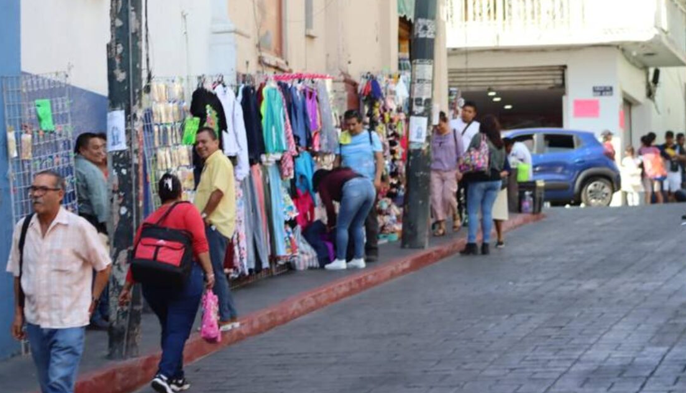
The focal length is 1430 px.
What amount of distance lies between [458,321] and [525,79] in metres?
23.0

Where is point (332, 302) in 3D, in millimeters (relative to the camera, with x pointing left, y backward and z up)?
(112, -14763, -1087)

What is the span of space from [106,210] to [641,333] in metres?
4.62

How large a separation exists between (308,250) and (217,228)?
523 centimetres

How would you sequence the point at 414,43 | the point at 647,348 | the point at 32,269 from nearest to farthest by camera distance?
the point at 32,269 < the point at 647,348 < the point at 414,43

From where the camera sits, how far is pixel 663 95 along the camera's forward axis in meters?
44.2

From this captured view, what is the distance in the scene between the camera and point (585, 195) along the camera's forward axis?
29.4 meters

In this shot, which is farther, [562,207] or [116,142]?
[562,207]

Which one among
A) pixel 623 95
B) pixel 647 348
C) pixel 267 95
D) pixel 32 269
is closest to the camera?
pixel 32 269

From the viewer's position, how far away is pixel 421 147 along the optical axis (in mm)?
19116

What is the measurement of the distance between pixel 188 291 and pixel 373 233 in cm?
784

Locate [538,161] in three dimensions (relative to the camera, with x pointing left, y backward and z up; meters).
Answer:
(-3.95, -29.02, 0.70)

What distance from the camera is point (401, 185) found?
21.1 metres

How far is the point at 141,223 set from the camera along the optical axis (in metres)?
10.9

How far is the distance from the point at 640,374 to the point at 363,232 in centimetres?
754

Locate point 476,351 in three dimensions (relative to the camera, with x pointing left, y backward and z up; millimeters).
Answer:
(-1024, -11025, -1194)

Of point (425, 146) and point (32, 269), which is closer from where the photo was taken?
point (32, 269)

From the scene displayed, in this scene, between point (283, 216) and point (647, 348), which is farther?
point (283, 216)

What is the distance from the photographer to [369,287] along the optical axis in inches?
629

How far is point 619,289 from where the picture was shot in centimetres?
1442

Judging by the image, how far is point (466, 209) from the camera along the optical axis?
20476mm

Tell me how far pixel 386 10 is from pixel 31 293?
15.6 metres

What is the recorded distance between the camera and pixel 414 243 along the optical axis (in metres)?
19.0
